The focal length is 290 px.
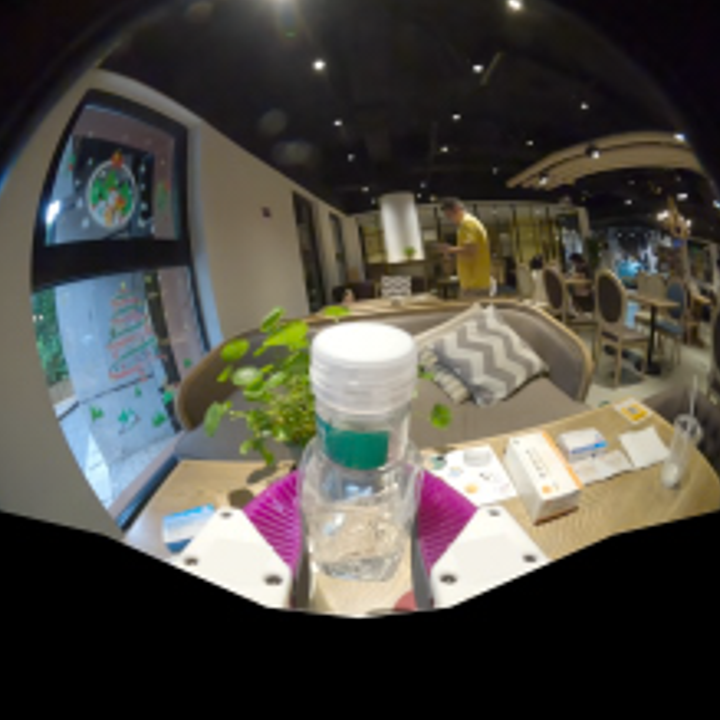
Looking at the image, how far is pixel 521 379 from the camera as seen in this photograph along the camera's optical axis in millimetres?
1072

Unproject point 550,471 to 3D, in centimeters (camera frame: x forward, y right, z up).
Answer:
(32.1, 27.4, -16.1)

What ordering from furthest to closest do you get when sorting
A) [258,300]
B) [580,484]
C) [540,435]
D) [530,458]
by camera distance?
[258,300] → [540,435] → [530,458] → [580,484]

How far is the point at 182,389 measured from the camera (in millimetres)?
1069

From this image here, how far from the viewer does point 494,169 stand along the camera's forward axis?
12.682 feet

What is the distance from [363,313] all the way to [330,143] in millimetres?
3089

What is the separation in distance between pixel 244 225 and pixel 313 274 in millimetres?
2113

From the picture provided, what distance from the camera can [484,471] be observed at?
16.96 inches

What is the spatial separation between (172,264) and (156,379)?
2.142ft

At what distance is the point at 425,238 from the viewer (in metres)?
5.595

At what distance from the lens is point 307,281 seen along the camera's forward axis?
3.743 metres

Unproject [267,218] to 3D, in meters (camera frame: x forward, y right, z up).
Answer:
(2.431, -0.885, 1.360)

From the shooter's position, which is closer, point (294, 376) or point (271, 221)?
point (294, 376)

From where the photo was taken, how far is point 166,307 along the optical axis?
1.275 metres

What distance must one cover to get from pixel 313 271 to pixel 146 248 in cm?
314.3

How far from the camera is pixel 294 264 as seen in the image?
10.255ft

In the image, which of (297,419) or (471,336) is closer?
(297,419)

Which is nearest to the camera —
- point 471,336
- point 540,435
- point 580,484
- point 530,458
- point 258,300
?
point 580,484

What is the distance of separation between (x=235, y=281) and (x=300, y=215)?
226.0 centimetres

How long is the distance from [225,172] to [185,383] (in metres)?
1.610

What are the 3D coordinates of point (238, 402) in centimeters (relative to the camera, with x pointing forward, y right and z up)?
(125.9, -57.1, -20.1)

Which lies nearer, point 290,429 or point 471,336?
point 290,429

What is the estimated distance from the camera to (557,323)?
106.9 cm
